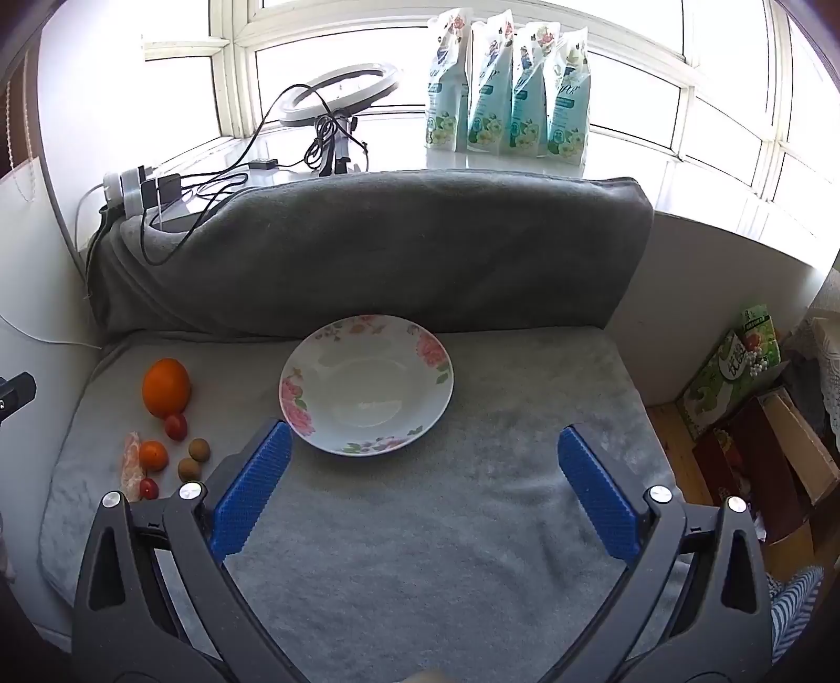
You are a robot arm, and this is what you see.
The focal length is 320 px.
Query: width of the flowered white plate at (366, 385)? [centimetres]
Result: From the image, the width of the flowered white plate at (366, 385) is estimated at 17.7cm.
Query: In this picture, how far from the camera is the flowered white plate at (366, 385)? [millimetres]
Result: The z-distance from the camera to the flowered white plate at (366, 385) is 343mm.
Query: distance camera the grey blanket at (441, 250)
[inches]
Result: In this image, the depth of the grey blanket at (441, 250) is roughly 12.7in.
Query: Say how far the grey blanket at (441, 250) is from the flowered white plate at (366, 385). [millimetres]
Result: The Euclidean distance from the grey blanket at (441, 250) to the flowered white plate at (366, 385) measures 163mm.
